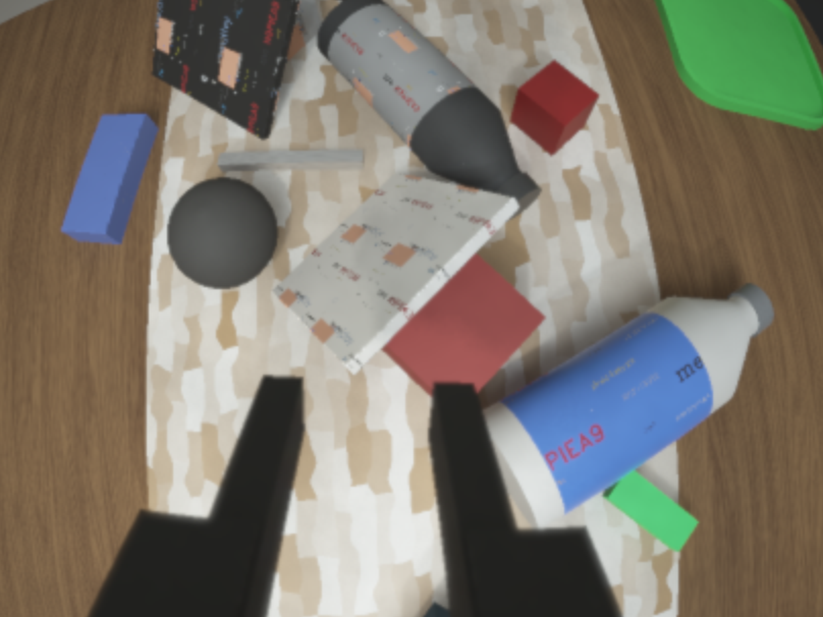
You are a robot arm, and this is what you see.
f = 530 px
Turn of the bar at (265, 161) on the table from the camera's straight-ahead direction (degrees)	84
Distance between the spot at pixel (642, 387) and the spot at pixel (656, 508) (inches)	3.7
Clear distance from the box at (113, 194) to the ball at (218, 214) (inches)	2.4
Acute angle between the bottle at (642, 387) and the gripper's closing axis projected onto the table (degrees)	30
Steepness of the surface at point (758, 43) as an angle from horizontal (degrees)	0
